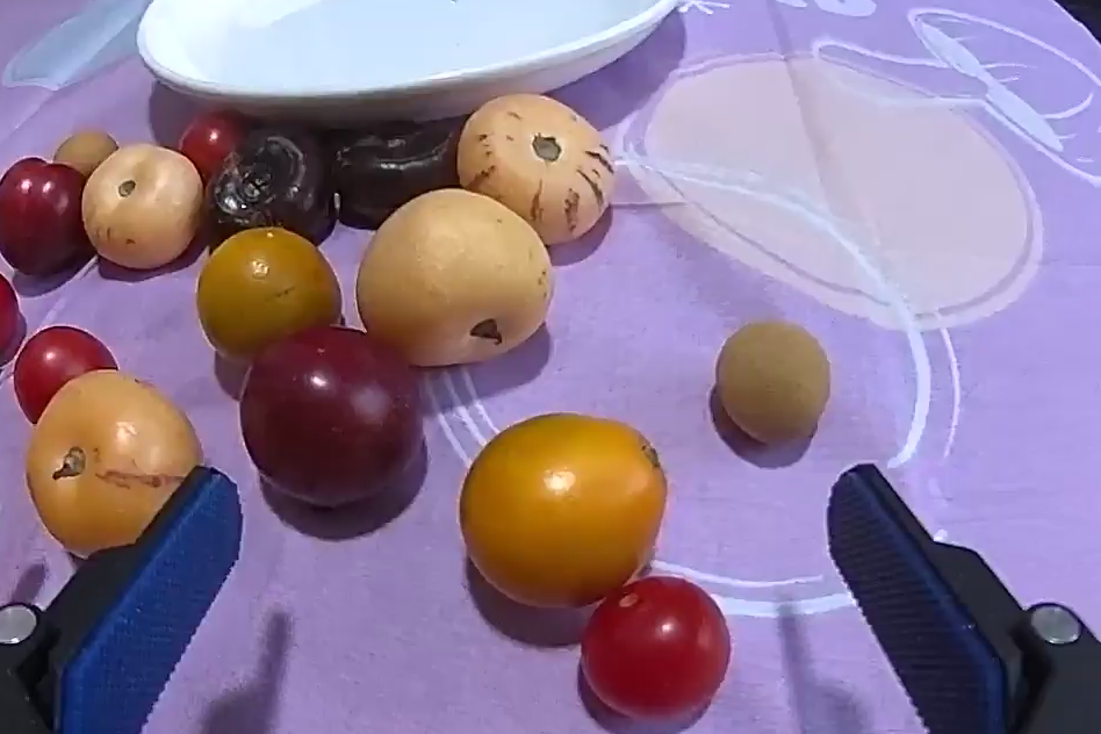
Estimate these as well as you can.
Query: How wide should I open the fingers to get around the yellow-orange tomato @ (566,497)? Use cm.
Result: 3.8 cm.
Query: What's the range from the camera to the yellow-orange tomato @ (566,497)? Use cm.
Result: 12.3 cm.
